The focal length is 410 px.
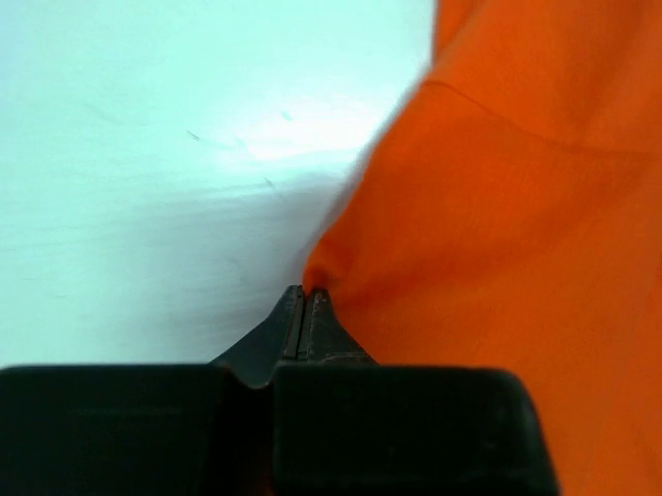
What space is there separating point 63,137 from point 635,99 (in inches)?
8.63

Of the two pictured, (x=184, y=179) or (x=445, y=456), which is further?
(x=184, y=179)

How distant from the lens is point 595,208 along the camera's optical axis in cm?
15.7

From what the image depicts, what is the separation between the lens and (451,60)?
0.152 meters

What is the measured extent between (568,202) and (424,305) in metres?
0.069

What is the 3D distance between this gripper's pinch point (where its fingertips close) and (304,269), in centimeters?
1.8

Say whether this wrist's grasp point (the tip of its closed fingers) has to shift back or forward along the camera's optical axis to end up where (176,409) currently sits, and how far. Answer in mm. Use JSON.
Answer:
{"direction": "back", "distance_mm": 117}

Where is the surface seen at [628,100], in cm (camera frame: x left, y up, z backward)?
(-11.5, 5.7, -15.1)

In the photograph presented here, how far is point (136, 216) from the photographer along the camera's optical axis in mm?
162

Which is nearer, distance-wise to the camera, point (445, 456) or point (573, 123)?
point (445, 456)

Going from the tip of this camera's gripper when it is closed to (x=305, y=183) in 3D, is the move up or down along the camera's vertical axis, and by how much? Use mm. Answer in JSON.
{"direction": "up", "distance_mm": 44}

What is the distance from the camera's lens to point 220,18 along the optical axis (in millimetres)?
152

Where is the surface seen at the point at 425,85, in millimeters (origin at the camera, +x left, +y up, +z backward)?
(-40, 64, -156)

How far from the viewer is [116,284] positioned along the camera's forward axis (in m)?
0.166

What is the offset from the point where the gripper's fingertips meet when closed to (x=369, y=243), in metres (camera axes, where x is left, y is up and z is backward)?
(-0.023, 0.020, -0.006)

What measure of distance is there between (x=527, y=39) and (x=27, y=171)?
0.198 metres

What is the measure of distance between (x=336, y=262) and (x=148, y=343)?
0.086 meters

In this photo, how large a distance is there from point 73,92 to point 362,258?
128mm

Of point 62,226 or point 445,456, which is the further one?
point 62,226

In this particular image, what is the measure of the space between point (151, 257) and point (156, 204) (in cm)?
2.2

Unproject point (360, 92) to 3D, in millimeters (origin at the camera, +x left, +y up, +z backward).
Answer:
(-15, 62, -158)

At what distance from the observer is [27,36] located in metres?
0.151

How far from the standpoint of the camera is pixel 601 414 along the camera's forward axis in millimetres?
173

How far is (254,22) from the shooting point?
0.502 ft

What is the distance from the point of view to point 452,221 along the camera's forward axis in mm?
155
